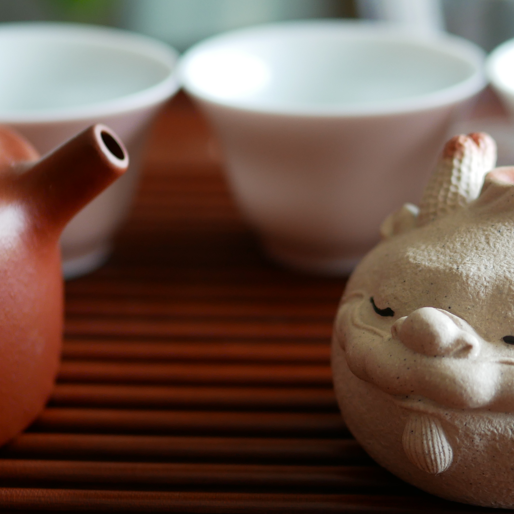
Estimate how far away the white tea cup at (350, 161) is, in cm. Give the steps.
Opposite edges: (182, 85), (484, 85)
Real size ≈ 6.4 cm
Size in the image = 484 - 182 = 302 px
Focal length ≈ 1910 px
Depth = focal length * real size / size in the image = 1910 * 6.4 / 302 = 40.5 cm
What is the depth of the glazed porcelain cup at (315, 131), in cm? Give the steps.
Opposite edges: (182, 82), (485, 82)
Real size ≈ 6.4 cm
Size in the image = 485 - 182 = 303 px
Depth = focal length * real size / size in the image = 1910 * 6.4 / 303 = 40.3 cm
